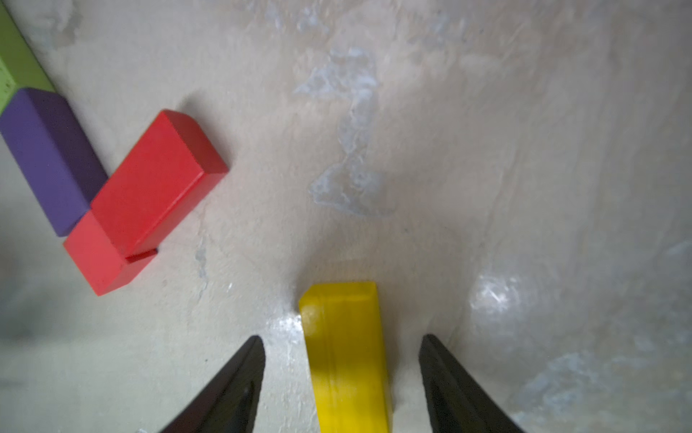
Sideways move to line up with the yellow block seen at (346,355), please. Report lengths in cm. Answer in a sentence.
To line the gripper up with the yellow block seen at (346,355), it needs to move 0.1 cm right.

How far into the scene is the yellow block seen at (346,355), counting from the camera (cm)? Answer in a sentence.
Relative to the camera, the yellow block seen at (346,355) sits at a depth of 9.4 cm.

